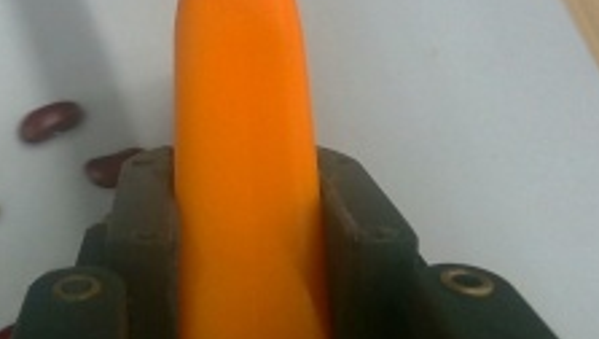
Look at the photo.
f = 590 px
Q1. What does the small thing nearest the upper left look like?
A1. A dark red kidney bean

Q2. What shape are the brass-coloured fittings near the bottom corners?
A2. Round, like rings

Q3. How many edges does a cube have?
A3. A cube has twelve edges.

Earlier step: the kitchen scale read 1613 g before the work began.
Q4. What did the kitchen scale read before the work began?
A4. The kitchen scale read 1613 g.

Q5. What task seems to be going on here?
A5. A gripper is holding a long orange object near some scattered beans, perhaps to sweep or move them.

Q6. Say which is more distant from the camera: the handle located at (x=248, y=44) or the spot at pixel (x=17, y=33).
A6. the spot at pixel (x=17, y=33)

